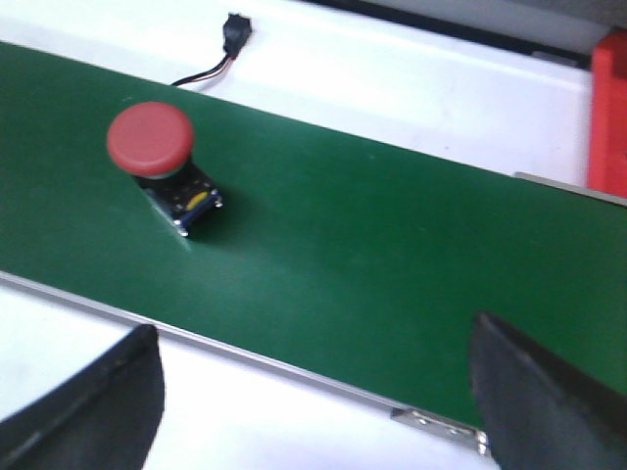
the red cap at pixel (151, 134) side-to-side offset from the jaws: 75 mm left
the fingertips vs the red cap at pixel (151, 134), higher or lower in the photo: lower
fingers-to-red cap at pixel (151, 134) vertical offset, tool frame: 32 mm up
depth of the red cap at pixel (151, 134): 216 mm
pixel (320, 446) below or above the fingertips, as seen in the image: below
